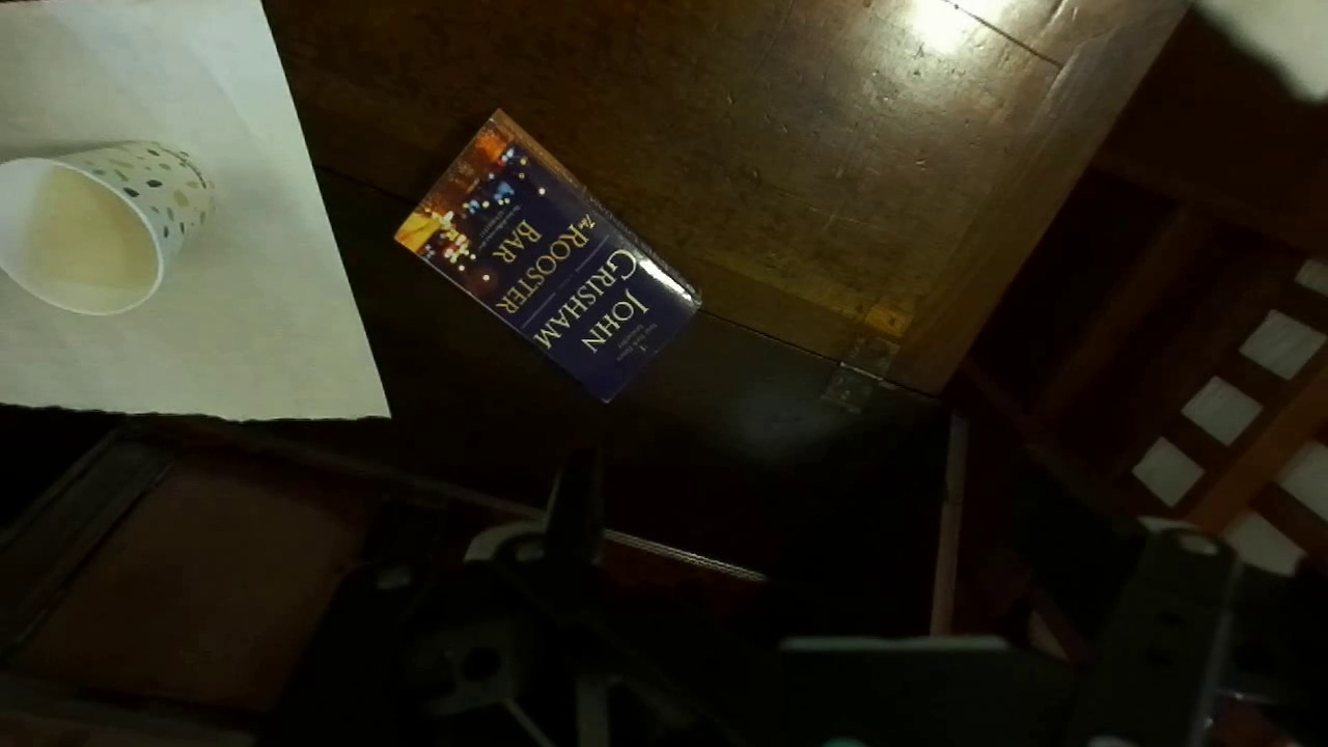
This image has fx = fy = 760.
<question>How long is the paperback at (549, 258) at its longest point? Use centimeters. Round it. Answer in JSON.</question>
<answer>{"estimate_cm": 19}</answer>
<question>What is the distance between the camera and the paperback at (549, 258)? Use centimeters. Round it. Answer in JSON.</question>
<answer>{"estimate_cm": 53}</answer>
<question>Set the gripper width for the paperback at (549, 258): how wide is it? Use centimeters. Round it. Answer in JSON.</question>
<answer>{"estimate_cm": 11}</answer>
